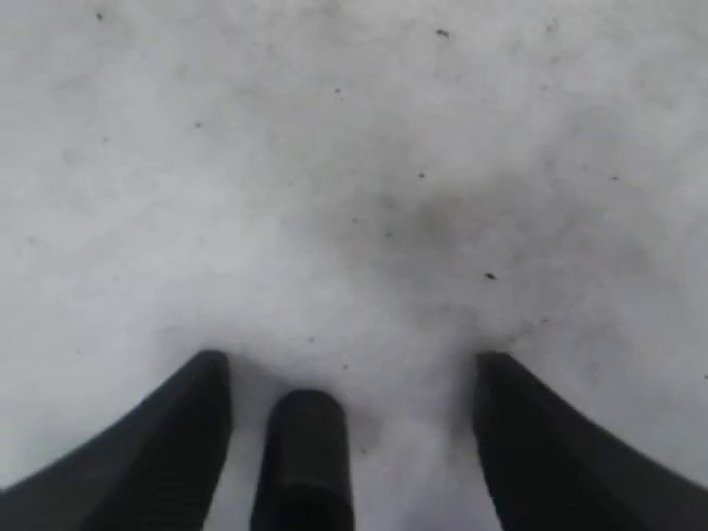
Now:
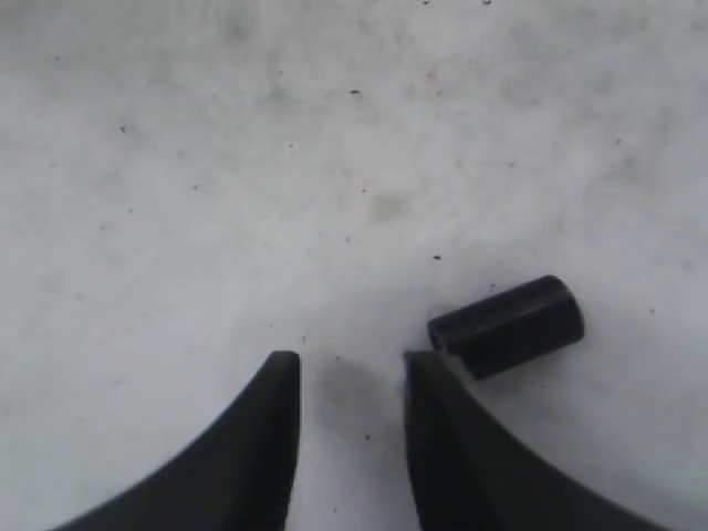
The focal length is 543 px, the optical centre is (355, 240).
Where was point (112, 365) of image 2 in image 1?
[67, 331]
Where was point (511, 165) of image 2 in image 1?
[612, 180]
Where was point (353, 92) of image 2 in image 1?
[439, 32]
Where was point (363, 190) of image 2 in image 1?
[419, 175]
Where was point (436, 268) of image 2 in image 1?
[484, 289]
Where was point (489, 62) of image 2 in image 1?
[632, 28]
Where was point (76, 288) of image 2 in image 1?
[23, 228]
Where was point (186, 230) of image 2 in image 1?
[178, 180]
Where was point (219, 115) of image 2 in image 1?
[244, 22]
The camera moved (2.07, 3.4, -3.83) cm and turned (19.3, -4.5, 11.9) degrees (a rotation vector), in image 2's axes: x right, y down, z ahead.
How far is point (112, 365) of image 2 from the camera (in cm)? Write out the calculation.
Match in image 1: (67, 331)
Lens distortion: small
Corrected for the turn = (67, 331) rotated by (-19.3, 4.5, -11.9) degrees = (131, 592)
Disparity in y = 592 - 365 = 227 px
Pixels from centre = 592 - 240 = 352 px
Depth = (focal length * move down - pixels from centre * move ahead) / disparity = (543 * 3.4 - 352 * (-3.83)) / 227 = (1846.2 - (-1348.16)) / 227 = 3194.36 / 227 = 14.1 cm
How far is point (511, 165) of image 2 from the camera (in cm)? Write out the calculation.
Match in image 1: (612, 180)
Lens distortion: small
Corrected for the turn = (612, 180) rotated by (-19.3, 4.5, -11.9) degrees = (668, 306)
Disparity in x = 668 - 511 = 157 px
Pixels from centre = 668 - 355 = 313 px
Depth = (focal length * move right - pixels from centre * move ahead) / disparity = (543 * 2.07 - 313 * (-3.83)) / 157 = (1124.01 - (-1198.79)) / 157 = 2322.8 / 157 = 14.8 cm
